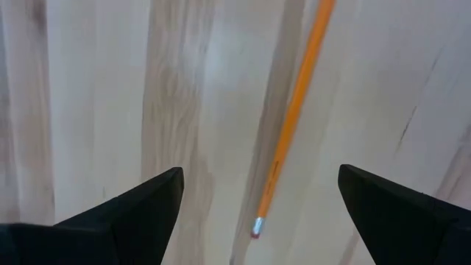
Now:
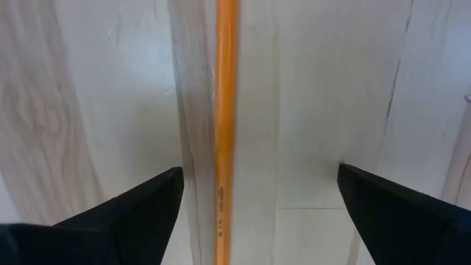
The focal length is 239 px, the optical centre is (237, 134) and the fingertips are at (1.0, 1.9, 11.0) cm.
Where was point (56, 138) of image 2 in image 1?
[182, 106]
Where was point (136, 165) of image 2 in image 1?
[226, 131]
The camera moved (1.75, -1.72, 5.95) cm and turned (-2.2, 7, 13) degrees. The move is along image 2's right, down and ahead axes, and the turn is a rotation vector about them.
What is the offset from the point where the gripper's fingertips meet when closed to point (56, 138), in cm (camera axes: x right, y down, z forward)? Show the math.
In image 1: (182, 106)
Lens distortion: small
Corrected for the turn = (182, 106) rotated by (2.2, -7, -13) degrees = (144, 113)
Disparity in x = 144 - 56 = 88 px
Pixels from centre = 144 - 237 = -93 px
Depth = (focal length × move right - pixels from centre × move ahead) / disparity = (239 × 1.75 - (-93) × 5.95) / 88 = (418.25 - (-553.35)) / 88 = 971.6 / 88 = 11.0 cm
Right of the camera ≈ -8.5 cm
Down from the camera ≈ 0.1 cm
Offset = (right, down, depth) - fingertips = (-8.5, 0.1, 11.0) - (1.0, 1.9, 11.0) = (-9.5, -1.8, 0.0) cm
If I closed now, would that point be between the fingertips? no
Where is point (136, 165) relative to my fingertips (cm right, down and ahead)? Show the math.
In image 1: (226, 131)
Lens distortion: small
Corrected for the turn = (226, 131) rotated by (2.2, -7, -13) degrees = (195, 128)
Disparity in x = 195 - 136 = 59 px
Pixels from centre = 195 - 237 = -42 px
Depth = (focal length × move right - pixels from centre × move ahead) / disparity = (239 × 1.75 - (-42) × 5.95) / 59 = (418.25 - (-249.9)) / 59 = 668.15 / 59 = 11.3 cm
Right of the camera = (x - centre x) × depth / focal length = (136 - 237) × 11.3 / 239 = -4.8 cm
Down from the camera = (y - centre y) × depth / focal length = (165 - 134) × 11.3 / 239 = 1.5 cm
Offset = (right, down, depth) - fingertips = (-4.8, 1.5, 11.3) - (1.0, 1.9, 11.0) = (-5.8, -0.4, 0.3) cm
If I closed now, would that point be between the fingertips? no
